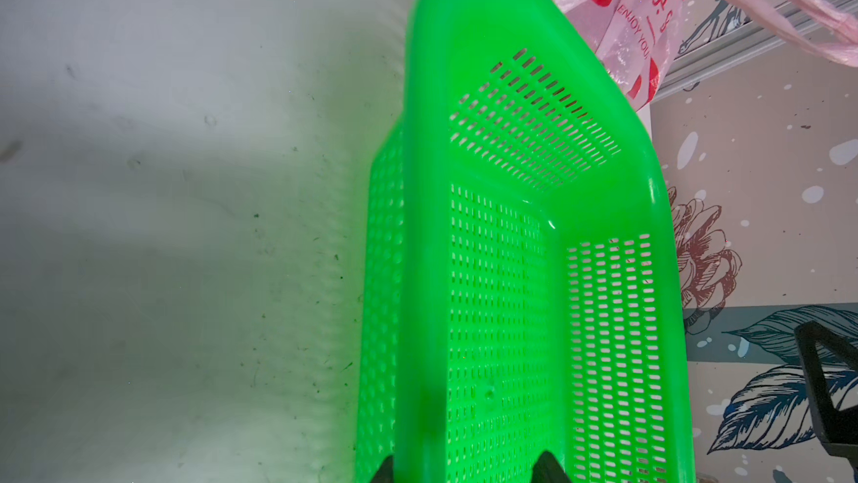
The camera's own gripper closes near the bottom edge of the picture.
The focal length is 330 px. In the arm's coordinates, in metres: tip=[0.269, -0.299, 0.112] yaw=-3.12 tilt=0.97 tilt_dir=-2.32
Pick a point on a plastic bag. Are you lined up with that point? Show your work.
Plastic bag: pixel (627, 24)
Where the gripper would land if lowered straight down: (321, 417)
Error right in the image ≈ 0.169 m
Error up in the image ≈ 0.254 m
Image right, in the arm's axes = (cos(yaw), sin(yaw)) = (cos(-3.12), sin(-3.12)) = (-1.000, -0.022)
Image up, in the arm's axes = (-sin(yaw), cos(yaw)) = (0.022, -1.000)
Move = error right × image right + error up × image up = 0.169 × (-1.000, -0.022) + 0.254 × (0.022, -1.000) = (-0.163, -0.258) m
Target = tip + move = (0.269, -0.299) + (-0.163, -0.258) = (0.106, -0.557) m
Length of the move = √((-0.163)² + (-0.258)²) = 0.305 m
Lined up (within 0.02 m)? 0.305 ≥ 0.02, so no
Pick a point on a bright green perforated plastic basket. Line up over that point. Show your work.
Bright green perforated plastic basket: pixel (523, 330)
Where the gripper would land if lowered straight down: (321, 417)
Error right in the image ≈ 0.160 m
Error up in the image ≈ 0.042 m
Image right, in the arm's axes = (cos(yaw), sin(yaw)) = (cos(-3.12), sin(-3.12)) = (-1.000, -0.022)
Image up, in the arm's axes = (-sin(yaw), cos(yaw)) = (0.022, -1.000)
Move = error right × image right + error up × image up = 0.160 × (-1.000, -0.022) + 0.042 × (0.022, -1.000) = (-0.159, -0.046) m
Target = tip + move = (0.269, -0.299) + (-0.159, -0.046) = (0.110, -0.345) m
Length of the move = √((-0.159)² + (-0.046)²) = 0.166 m
Lined up before the move (within 0.02 m)? 0.166 ≥ 0.02, so no
